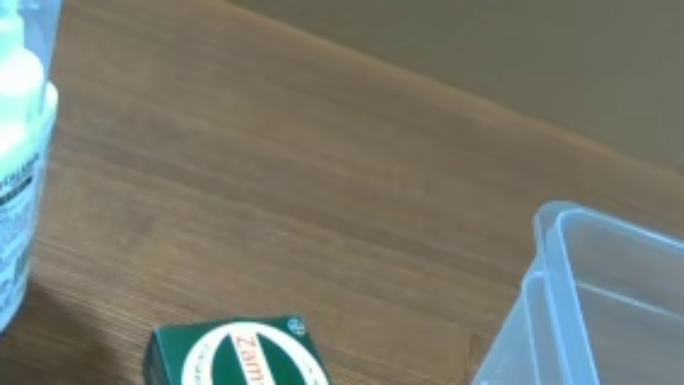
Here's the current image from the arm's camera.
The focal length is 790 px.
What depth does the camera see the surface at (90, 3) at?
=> 0.535 m
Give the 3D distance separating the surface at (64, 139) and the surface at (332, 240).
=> 0.148 m
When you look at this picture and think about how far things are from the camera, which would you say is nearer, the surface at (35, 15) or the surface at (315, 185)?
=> the surface at (35, 15)
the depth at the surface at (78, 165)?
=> 0.392 m
